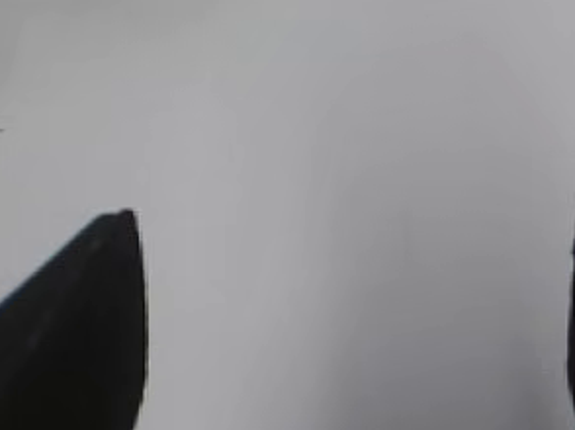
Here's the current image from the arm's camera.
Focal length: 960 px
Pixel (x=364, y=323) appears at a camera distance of 0.35 meters.
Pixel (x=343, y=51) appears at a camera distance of 0.41 meters.
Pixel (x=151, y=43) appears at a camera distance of 0.42 meters.
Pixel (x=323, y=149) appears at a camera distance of 0.39 meters.
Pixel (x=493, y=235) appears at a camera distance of 0.36 meters.
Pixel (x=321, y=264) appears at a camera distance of 0.37 meters.
